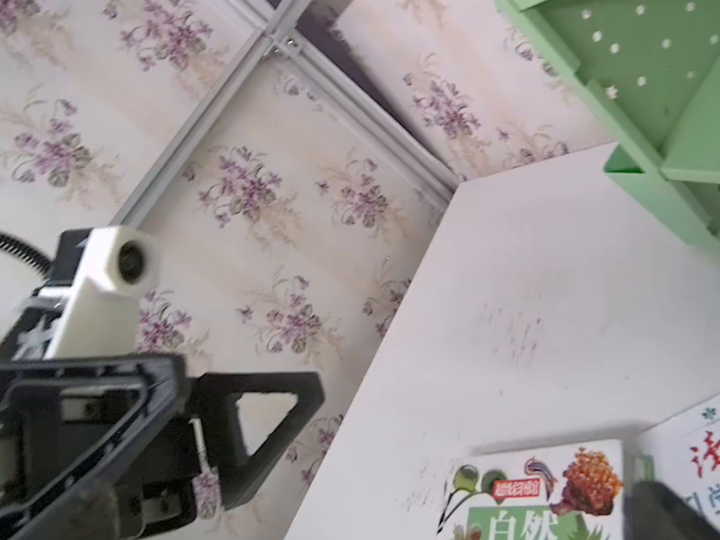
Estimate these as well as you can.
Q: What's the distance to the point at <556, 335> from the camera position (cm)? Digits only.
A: 51.6
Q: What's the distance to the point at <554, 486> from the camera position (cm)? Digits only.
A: 39.5
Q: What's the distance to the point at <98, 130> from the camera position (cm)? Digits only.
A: 69.0
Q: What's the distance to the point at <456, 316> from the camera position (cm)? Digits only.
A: 67.1
